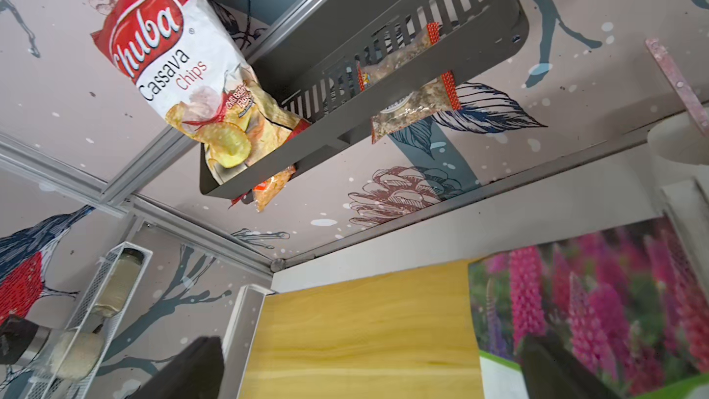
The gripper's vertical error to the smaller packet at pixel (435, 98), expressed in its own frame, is 0.4in up.
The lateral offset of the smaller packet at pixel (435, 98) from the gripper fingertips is 2.1in to the right.
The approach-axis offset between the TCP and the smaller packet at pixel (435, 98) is 8.3in.
